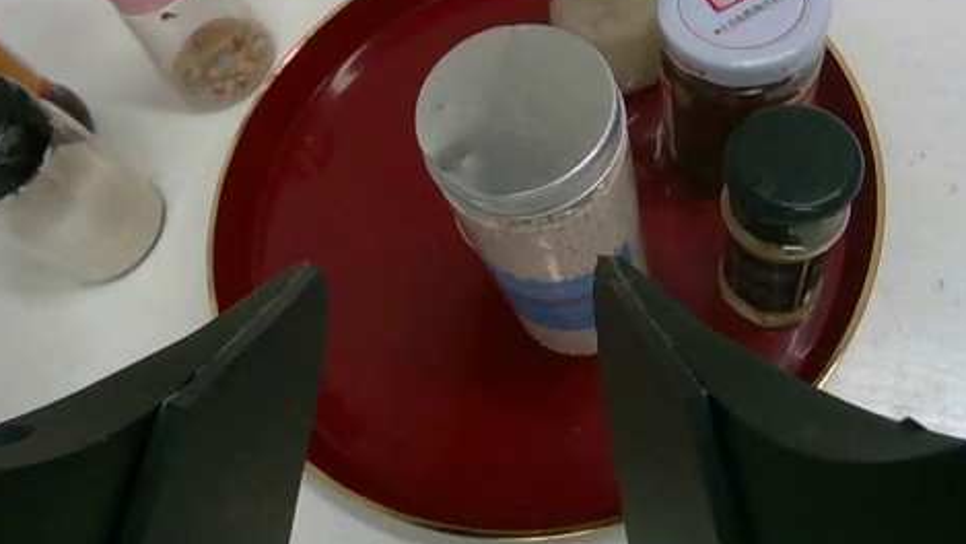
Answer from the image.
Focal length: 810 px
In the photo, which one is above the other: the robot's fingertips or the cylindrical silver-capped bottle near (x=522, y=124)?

the cylindrical silver-capped bottle near (x=522, y=124)

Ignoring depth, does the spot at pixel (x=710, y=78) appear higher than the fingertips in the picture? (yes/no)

yes

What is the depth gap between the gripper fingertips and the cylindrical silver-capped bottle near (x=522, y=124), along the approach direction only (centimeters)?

7.1 cm

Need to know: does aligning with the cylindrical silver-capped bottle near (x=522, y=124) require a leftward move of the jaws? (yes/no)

no

